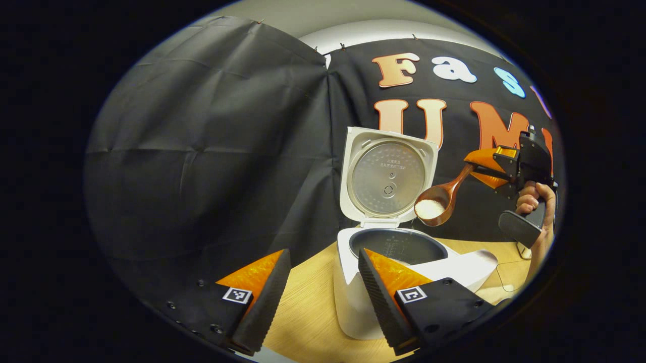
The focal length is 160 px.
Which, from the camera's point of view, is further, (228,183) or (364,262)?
(228,183)

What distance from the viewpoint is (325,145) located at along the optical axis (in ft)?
2.844

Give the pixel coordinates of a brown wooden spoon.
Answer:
(440, 197)

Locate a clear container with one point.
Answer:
(513, 276)

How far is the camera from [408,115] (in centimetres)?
61.6

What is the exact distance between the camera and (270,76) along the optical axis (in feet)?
1.952

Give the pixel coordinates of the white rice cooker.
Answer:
[353,282]

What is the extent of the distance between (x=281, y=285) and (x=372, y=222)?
329mm

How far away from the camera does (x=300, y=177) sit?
765 mm

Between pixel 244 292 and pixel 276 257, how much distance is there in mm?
62

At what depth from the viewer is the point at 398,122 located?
0.653 metres

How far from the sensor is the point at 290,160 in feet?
2.369

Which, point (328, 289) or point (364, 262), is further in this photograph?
point (328, 289)

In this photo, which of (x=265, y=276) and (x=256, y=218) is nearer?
(x=265, y=276)

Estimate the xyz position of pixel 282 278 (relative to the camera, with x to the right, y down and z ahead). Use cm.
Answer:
(-3.3, 8.8, 10.9)

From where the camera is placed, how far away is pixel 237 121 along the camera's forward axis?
49.6 centimetres

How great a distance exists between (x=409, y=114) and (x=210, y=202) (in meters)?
0.919

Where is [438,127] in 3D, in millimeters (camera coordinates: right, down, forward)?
(501, -277, 526)

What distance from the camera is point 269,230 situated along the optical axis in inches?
26.21

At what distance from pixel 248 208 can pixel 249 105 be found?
469mm

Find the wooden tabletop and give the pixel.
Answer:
(307,312)
